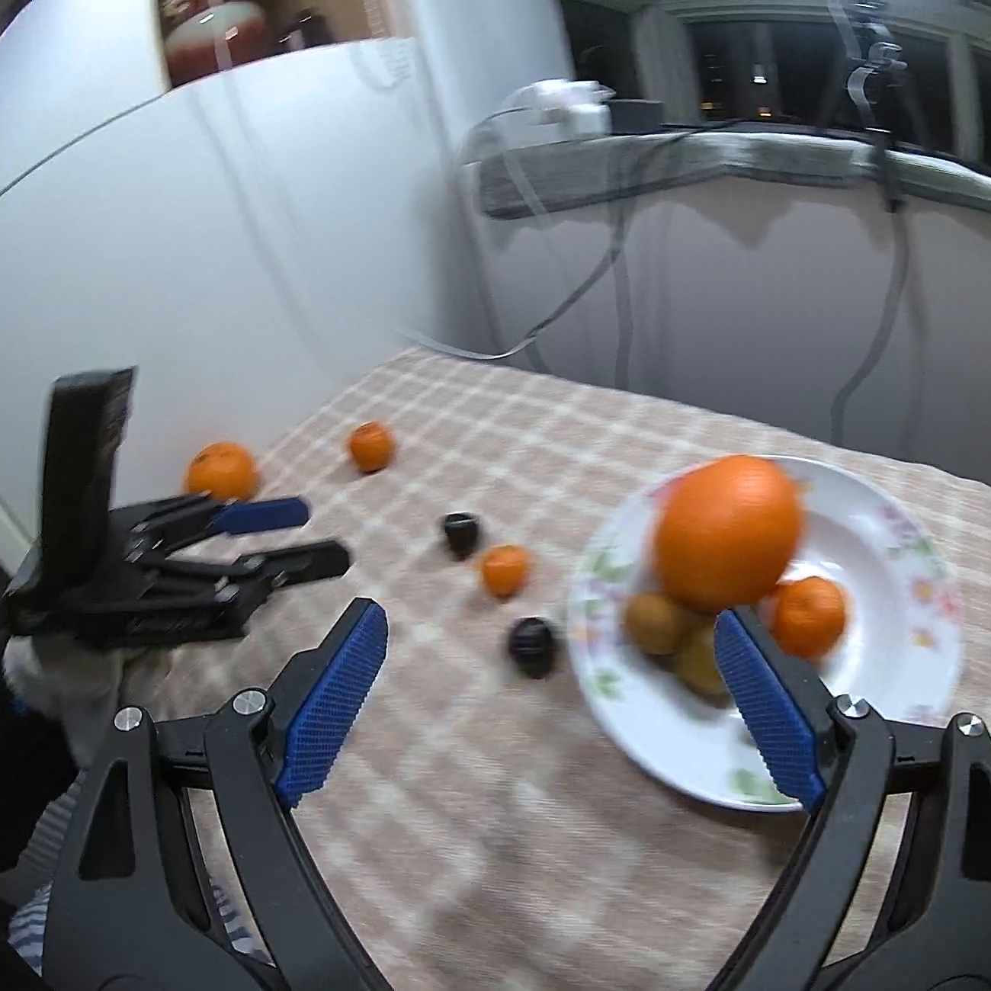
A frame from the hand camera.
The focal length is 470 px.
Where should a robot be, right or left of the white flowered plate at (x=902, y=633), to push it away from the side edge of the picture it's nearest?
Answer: right
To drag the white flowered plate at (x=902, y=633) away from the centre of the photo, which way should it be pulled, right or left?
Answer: right
